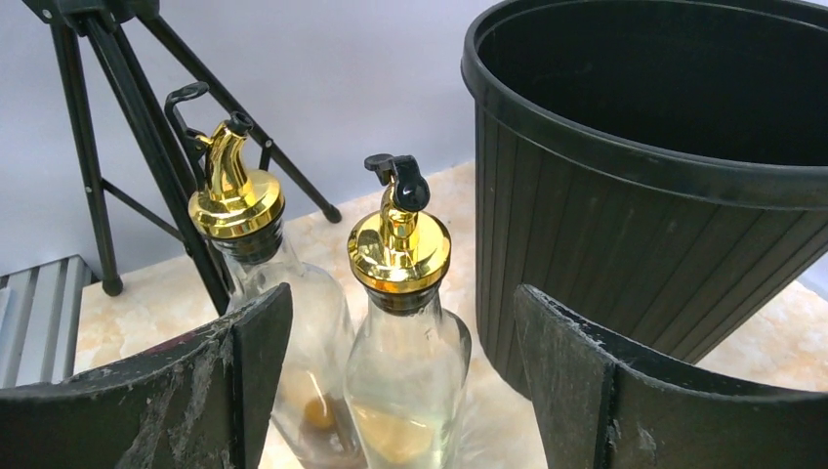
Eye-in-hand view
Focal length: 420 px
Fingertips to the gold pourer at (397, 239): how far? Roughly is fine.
3 cm
